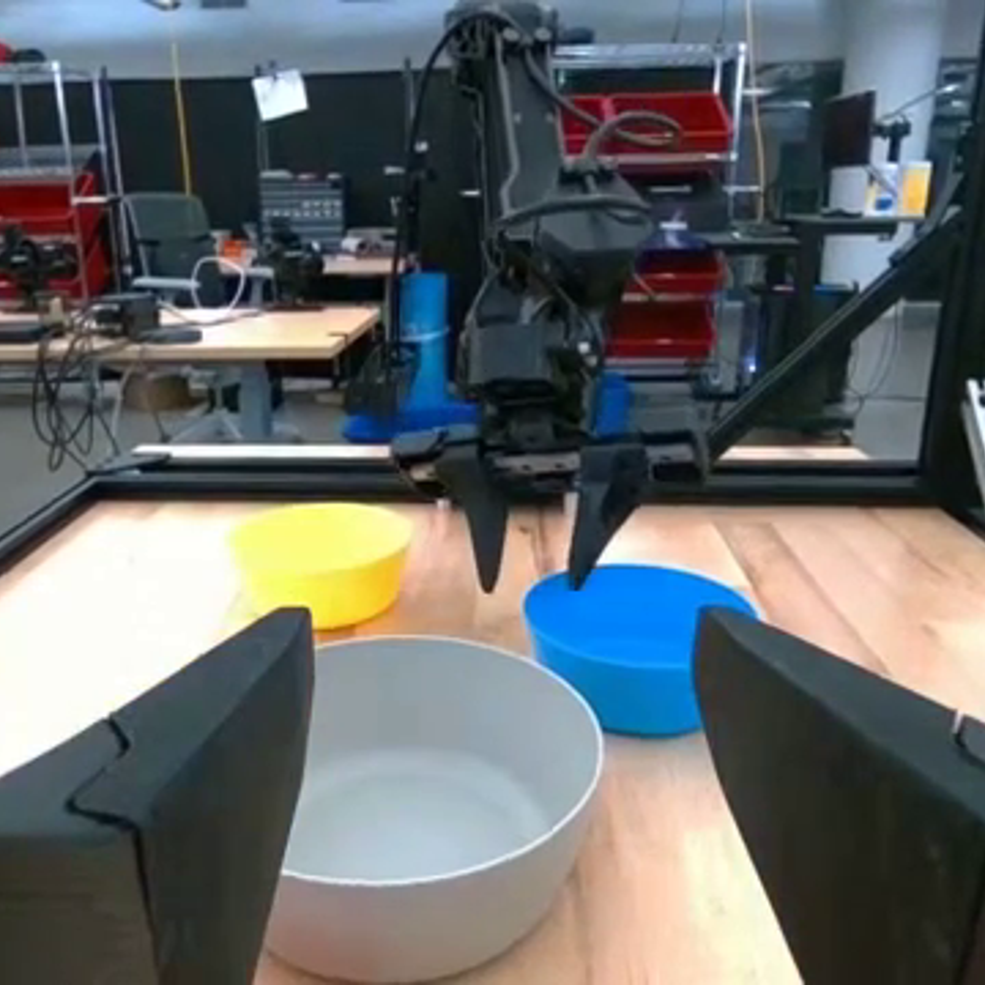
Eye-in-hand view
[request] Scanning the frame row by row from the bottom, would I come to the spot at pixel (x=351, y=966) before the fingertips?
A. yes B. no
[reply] A
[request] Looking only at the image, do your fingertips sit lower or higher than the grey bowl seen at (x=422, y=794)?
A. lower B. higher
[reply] B
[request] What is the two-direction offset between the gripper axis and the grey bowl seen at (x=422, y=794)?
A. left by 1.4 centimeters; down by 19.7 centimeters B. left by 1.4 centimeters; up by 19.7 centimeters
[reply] A
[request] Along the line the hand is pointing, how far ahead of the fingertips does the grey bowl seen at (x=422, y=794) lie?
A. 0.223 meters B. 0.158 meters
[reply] A
